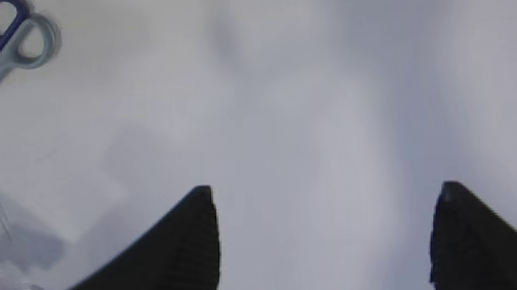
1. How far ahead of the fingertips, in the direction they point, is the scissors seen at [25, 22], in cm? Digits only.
21.4
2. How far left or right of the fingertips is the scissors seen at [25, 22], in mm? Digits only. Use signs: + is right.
-182
